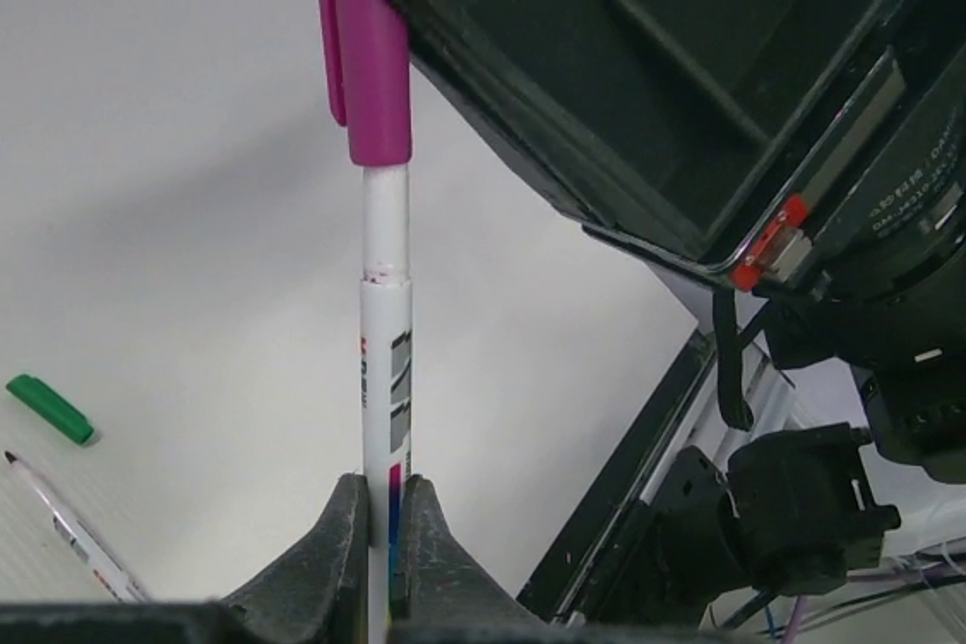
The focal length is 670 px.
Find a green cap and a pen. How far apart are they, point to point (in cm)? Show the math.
Green cap: at (29, 389), depth ~ 31.3 cm
Pen: at (120, 583), depth ~ 29.8 cm
Difference in the image plane ~ 10.0 cm
Depth difference = 31.3 - 29.8 = 1.5 cm
Distance = sqrt(difference in the image plane**2 + depth difference**2) = sqrt(10.0**2 + 1.5**2) = 10.1 cm
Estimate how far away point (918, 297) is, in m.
0.182
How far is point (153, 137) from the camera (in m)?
0.419
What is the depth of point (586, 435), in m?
0.496
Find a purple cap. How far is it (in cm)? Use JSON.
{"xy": [363, 29], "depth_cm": 10.3}
